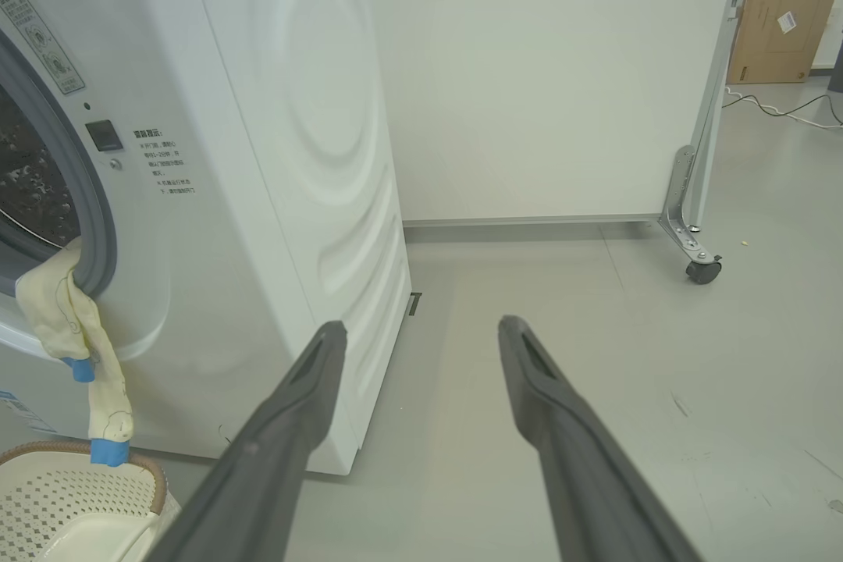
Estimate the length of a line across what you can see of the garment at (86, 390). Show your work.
Physical span ≈ 23.5 cm
Edge pixels: (45, 261), (110, 465)
Apparent span = √((110 − 45)² + (465 − 261)²) = 214 px
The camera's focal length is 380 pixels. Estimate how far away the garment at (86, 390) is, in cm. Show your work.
Depth = focal length × physical span ÷ apparent span = 380 × 23.5 ÷ 214 = 41.7 cm
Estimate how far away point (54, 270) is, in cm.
39.1
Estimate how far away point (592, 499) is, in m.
0.063
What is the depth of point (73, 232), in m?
0.446
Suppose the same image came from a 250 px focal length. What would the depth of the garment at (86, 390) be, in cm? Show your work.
Depth = focal length × physical span ÷ apparent span = 250 × 23.5 ÷ 214 = 27.5 cm
